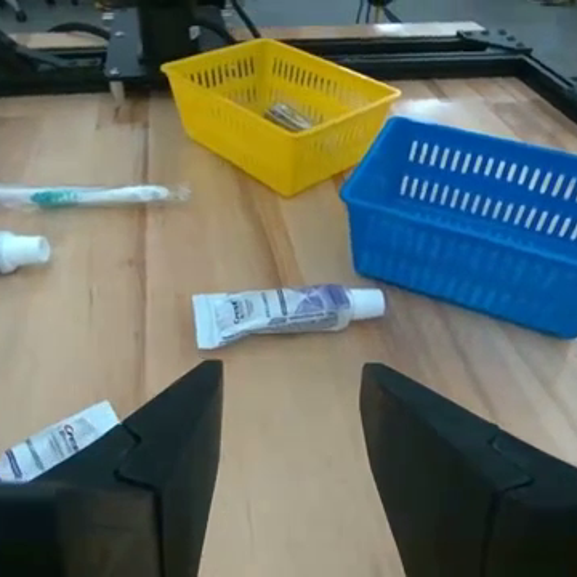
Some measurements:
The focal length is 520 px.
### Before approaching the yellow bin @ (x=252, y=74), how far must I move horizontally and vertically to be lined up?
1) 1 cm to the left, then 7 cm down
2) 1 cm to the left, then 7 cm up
2

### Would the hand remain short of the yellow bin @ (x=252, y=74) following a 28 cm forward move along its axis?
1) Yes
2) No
1

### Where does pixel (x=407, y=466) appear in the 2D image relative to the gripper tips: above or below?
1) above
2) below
2

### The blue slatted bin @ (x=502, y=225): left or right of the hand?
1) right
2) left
1

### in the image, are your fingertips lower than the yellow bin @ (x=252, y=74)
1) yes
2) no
1

